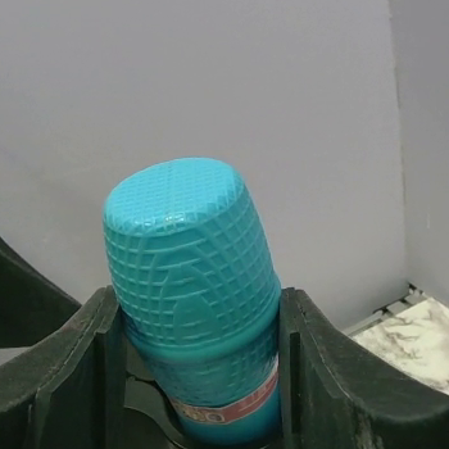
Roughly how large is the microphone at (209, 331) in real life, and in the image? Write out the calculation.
Real size ≈ 8.3 cm
Opposite edges: (162, 163), (241, 443)
Apparent size = √((241 - 162)² + (443 - 163)²) = 291 px
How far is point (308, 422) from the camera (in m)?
0.098
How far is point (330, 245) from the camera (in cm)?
62.5
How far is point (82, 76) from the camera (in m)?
0.435
